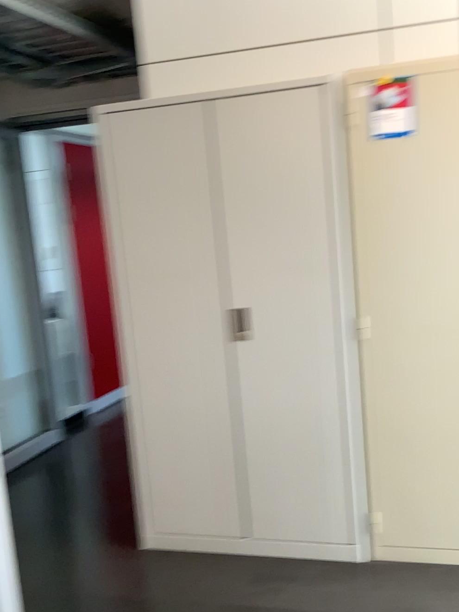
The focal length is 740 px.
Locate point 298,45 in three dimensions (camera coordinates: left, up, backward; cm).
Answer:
(-30, 113, -327)

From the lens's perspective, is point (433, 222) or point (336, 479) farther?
point (336, 479)

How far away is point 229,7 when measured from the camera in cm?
334

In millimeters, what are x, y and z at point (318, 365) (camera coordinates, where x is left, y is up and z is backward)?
(-352, -232, -2887)

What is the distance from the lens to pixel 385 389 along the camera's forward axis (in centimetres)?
284

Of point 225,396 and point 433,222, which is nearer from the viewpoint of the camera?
point 433,222

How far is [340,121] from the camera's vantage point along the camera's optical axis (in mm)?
2754

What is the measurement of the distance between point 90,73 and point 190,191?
1.81 m

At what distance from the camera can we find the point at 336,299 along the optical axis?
9.26 feet

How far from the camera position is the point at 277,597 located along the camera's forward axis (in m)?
2.69

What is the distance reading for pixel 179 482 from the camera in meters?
3.16

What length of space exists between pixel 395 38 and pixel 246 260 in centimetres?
116

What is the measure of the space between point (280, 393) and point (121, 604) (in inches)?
39.7

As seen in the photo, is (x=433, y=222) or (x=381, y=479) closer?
(x=433, y=222)

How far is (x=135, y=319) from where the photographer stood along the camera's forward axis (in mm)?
3116

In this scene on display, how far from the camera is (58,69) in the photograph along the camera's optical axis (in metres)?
4.33

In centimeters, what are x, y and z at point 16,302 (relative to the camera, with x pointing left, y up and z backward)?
(142, 2, -503)

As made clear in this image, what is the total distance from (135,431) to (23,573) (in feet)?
2.43

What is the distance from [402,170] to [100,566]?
202 cm

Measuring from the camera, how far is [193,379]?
3.08 meters

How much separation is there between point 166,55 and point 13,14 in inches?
26.4
